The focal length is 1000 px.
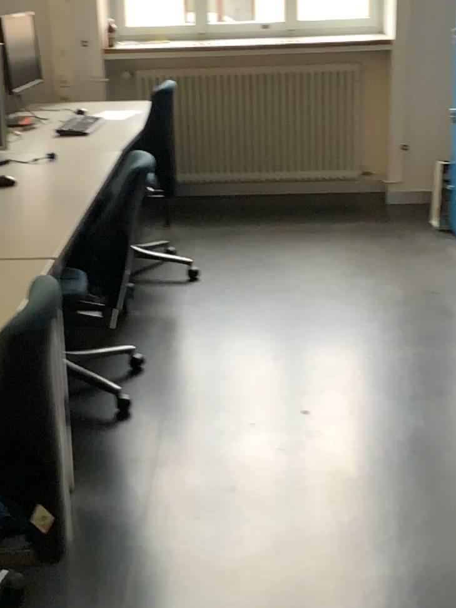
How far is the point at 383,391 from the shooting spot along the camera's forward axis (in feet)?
11.7

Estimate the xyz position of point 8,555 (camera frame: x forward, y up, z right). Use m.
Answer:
(2.08, -0.52, -0.45)

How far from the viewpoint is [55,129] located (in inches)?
188

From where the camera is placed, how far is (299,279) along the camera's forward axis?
483cm

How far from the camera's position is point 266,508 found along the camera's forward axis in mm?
2841

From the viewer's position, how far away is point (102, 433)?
3277mm

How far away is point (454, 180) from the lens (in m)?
4.80

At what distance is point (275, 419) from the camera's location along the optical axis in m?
3.37

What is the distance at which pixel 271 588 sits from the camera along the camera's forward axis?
250 cm

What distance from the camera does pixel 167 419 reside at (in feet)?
11.1
